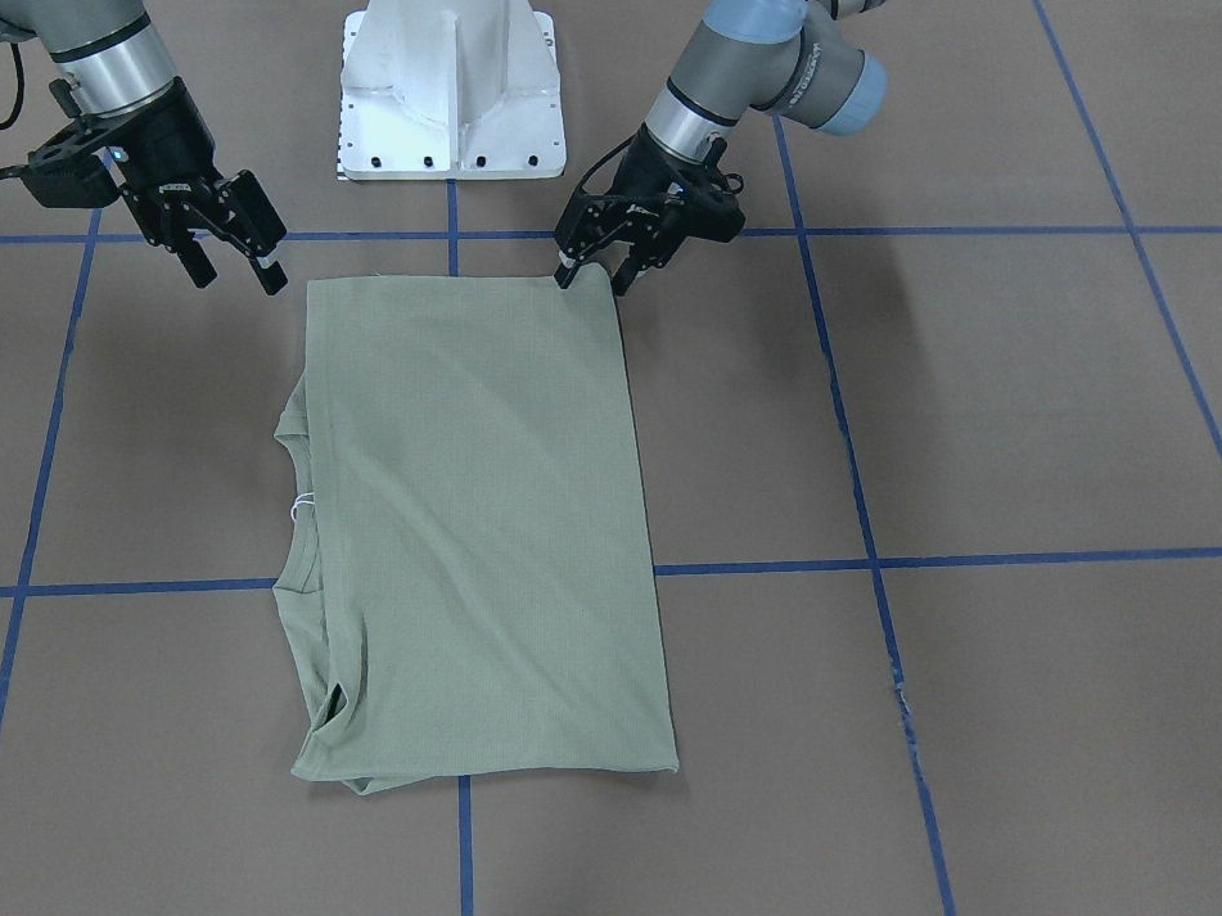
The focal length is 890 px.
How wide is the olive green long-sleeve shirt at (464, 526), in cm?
35.0
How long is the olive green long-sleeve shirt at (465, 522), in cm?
51.3
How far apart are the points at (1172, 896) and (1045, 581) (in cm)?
27.6
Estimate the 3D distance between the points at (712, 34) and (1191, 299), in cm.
68.3
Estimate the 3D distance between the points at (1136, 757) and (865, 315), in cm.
49.4
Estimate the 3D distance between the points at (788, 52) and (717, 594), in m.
0.483
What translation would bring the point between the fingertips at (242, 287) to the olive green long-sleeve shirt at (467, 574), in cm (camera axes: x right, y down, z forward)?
19.5, 25.6, 3.0
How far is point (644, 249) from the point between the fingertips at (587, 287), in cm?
7.5
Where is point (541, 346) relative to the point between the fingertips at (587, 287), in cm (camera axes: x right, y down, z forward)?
-5.0, 6.7, -2.7
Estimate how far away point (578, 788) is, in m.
0.758
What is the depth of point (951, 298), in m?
0.995
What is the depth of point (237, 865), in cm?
72.5
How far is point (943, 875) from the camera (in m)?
0.744
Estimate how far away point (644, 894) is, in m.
0.729
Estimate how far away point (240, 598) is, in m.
0.815
